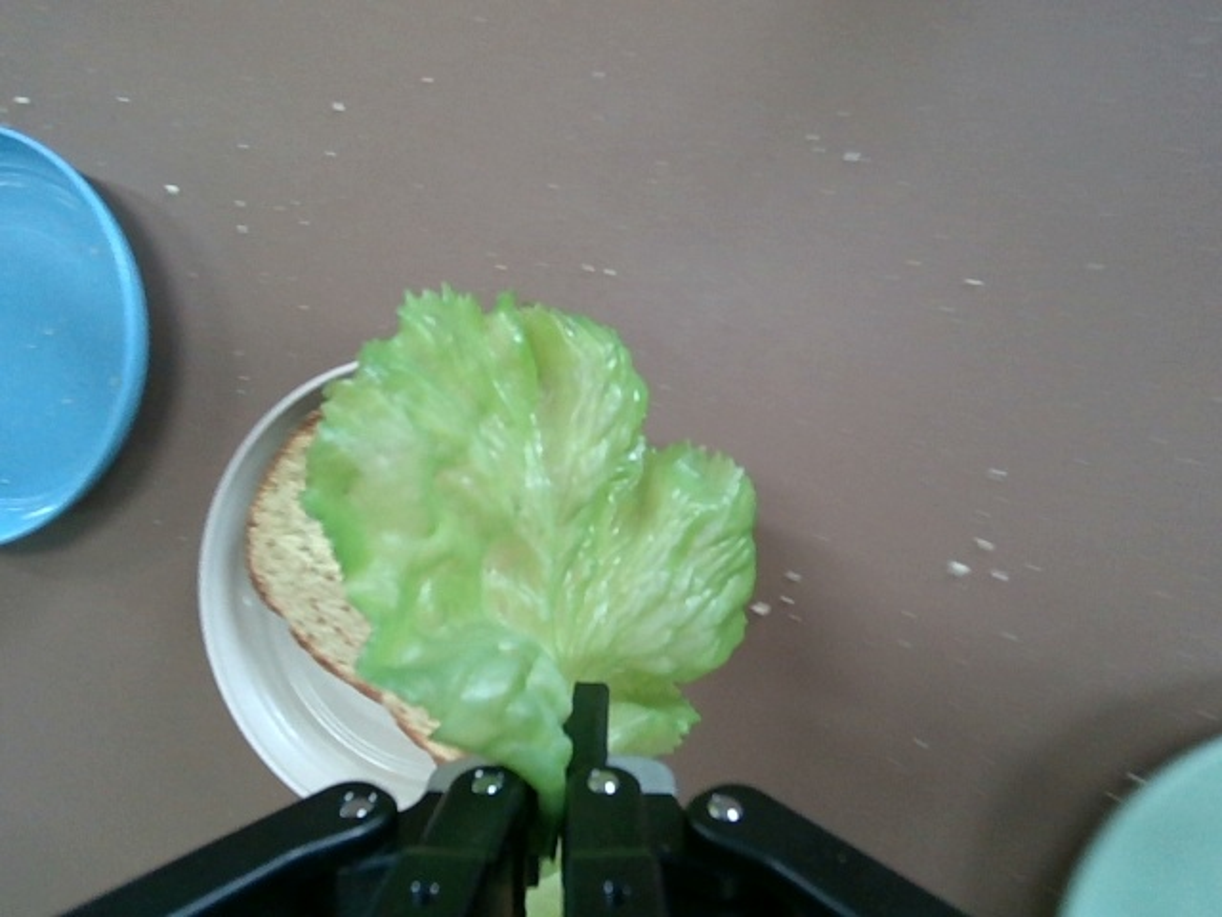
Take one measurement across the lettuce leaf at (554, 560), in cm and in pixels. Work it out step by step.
Actual span ≈ 9.7 cm
Endpoints: (338, 383), (698, 679)
Apparent span = √((698 - 338)² + (679 - 383)²) = 466 px
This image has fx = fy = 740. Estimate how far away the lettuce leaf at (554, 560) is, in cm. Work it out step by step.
Depth = focal length × actual span / apparent span = 740 × 9.7 / 466 = 15.4 cm
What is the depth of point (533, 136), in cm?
31.3
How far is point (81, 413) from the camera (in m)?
0.354
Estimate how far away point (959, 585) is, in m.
0.278
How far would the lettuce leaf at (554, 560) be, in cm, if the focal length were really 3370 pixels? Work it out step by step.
Depth = focal length × actual span / apparent span = 3370 × 9.7 / 466 = 70.1 cm
